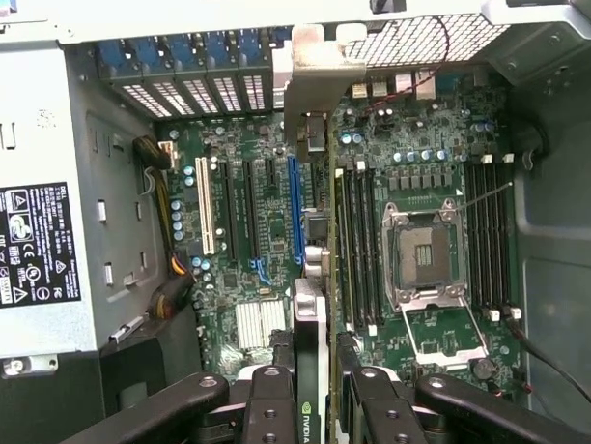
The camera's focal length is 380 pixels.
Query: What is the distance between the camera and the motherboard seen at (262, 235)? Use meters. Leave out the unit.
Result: 0.350
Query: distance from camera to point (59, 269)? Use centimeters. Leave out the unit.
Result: 20.1
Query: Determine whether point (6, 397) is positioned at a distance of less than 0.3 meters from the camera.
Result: yep
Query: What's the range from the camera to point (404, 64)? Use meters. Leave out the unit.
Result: 0.314
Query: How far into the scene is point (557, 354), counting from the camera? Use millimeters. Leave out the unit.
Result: 321
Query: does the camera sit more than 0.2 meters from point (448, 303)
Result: yep
